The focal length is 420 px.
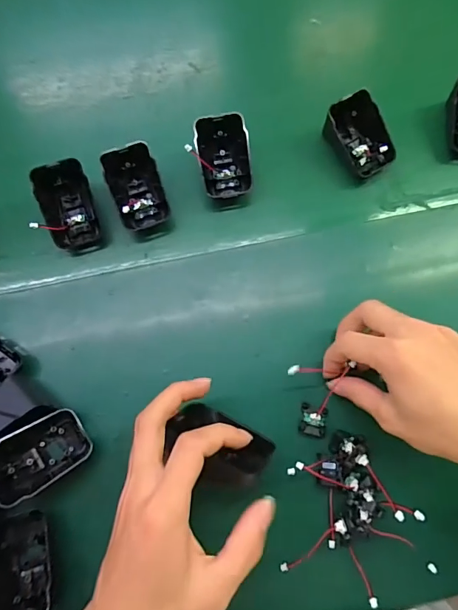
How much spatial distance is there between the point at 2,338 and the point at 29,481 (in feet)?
0.373

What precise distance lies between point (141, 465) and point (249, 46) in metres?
1.443

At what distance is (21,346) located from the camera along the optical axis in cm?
35.3

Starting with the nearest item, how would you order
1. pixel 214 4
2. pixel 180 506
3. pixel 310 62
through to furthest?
pixel 180 506 < pixel 214 4 < pixel 310 62

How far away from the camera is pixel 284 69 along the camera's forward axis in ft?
4.615

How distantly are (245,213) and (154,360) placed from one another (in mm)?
158

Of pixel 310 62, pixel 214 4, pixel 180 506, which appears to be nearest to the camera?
pixel 180 506

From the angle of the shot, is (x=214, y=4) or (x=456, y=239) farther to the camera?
(x=214, y=4)

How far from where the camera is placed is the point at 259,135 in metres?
1.522

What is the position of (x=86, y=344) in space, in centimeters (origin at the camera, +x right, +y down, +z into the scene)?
(-11.8, 3.3, 35.0)

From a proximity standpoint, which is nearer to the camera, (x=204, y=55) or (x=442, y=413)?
(x=442, y=413)

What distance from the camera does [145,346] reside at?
0.350 m

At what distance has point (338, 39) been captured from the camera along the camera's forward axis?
4.314 ft

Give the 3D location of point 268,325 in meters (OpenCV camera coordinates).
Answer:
(0.033, 0.017, 0.353)

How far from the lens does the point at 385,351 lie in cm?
26.6

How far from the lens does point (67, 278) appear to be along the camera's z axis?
0.370 meters

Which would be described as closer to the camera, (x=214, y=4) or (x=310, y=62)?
(x=214, y=4)

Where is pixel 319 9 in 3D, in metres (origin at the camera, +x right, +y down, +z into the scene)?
(0.271, -0.885, 1.269)

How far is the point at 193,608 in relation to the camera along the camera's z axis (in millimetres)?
232

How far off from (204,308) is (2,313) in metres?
0.168

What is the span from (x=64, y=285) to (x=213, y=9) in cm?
125.7

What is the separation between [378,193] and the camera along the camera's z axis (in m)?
0.390

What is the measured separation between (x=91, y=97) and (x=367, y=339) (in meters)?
0.350
